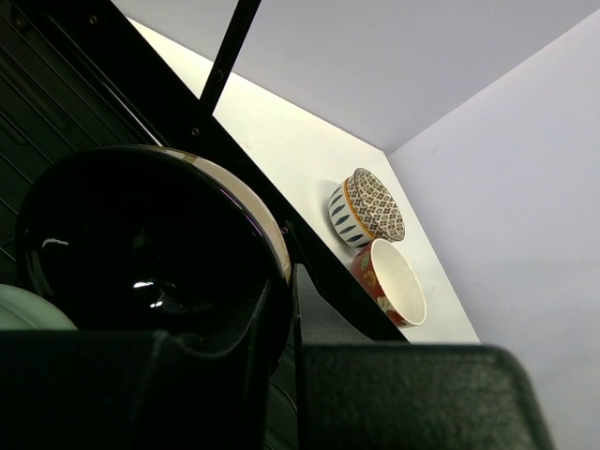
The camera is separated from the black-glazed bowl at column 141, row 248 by 16.5 centimeters.
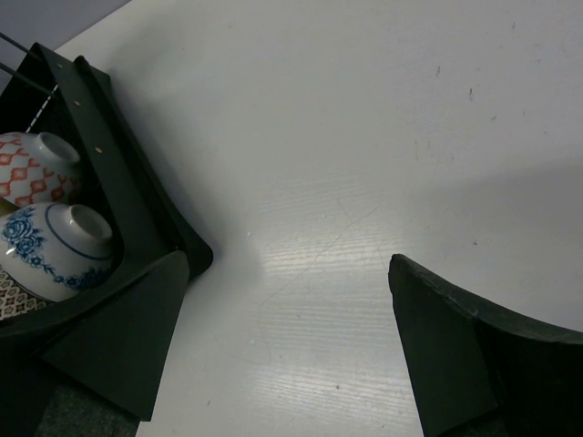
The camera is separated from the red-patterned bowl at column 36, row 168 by 38.4 centimeters.
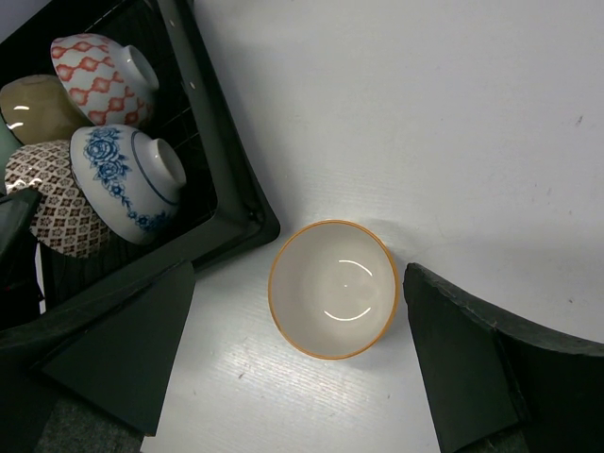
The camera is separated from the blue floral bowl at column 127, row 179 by 30.0 centimeters.
